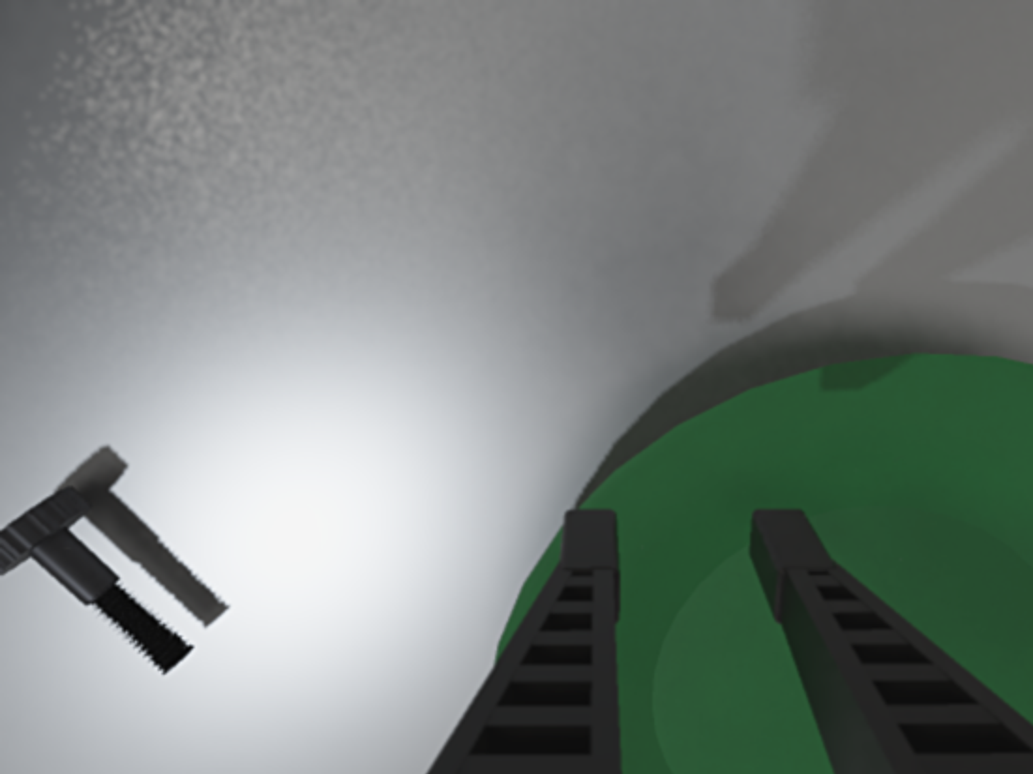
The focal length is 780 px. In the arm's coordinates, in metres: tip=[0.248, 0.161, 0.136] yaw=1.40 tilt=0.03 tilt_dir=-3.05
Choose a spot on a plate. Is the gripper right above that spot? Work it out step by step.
Plate: at (953, 535)
Spot straight below the gripper: (666, 458)
Gap right in the image ≈ 0.073 m
Gap up in the image ≈ -0.027 m
Image right, in the arm's axes = (cos(yaw), sin(yaw)) = (cos(1.40), sin(1.40)) = (0.170, 0.985)
Image up, in the arm's axes = (-sin(yaw), cos(yaw)) = (-0.985, 0.170)
Move = gap right × image right + gap up × image up = 0.073 × (0.170, 0.985) + (-0.027) × (-0.985, 0.170) = (0.039, 0.067) m
Target = tip + move = (0.248, 0.161) + (0.039, 0.067) = (0.287, 0.228) m
Length of the move = √(0.039² + 0.067²) = 0.078 m
Lined up (within 0.02 m)? 0.078 ≥ 0.02, so no
